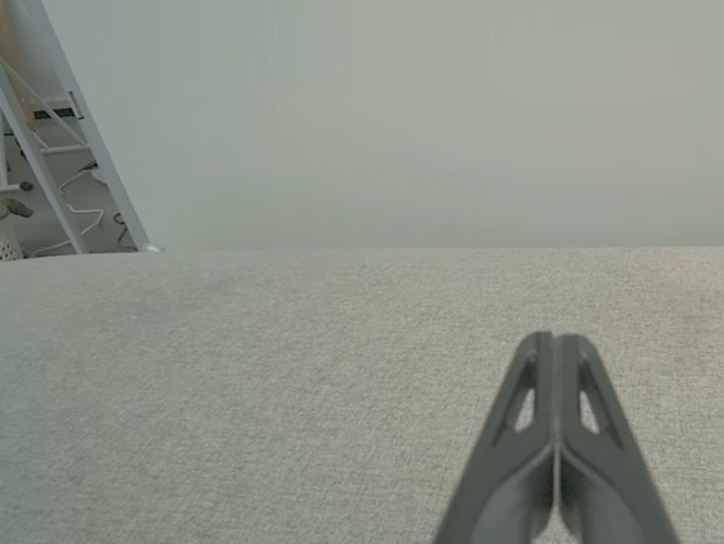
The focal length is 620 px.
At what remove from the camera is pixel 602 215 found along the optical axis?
63.8 centimetres

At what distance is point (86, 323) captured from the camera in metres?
0.49

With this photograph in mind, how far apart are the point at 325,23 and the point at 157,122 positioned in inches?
11.16

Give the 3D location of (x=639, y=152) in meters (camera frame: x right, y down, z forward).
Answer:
(0.275, -0.123, 0.586)

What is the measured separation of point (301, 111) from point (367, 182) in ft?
0.34

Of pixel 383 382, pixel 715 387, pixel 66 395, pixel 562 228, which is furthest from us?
pixel 562 228

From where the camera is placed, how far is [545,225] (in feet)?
2.22

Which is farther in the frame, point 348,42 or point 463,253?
point 348,42

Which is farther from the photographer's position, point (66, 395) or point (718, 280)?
point (66, 395)

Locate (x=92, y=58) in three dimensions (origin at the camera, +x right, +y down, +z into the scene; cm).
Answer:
(-31.2, -25.4, 85.3)

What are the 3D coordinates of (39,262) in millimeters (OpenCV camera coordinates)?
(-294, -8, 676)

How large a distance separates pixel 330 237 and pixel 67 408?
0.47 metres

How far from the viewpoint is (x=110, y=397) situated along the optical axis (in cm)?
39.4

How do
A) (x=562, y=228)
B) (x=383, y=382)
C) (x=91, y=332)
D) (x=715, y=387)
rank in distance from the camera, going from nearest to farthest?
(x=715, y=387) < (x=383, y=382) < (x=91, y=332) < (x=562, y=228)

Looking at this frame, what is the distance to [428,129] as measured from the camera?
687 mm

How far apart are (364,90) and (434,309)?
14.73 inches

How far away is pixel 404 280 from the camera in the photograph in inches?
17.74

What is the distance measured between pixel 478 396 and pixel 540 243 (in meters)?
0.42

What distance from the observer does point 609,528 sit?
0.06 m

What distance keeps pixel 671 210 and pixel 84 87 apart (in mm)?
729

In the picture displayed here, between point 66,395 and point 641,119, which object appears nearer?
point 66,395

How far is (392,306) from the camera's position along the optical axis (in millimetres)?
415

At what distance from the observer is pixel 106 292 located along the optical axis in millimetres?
539
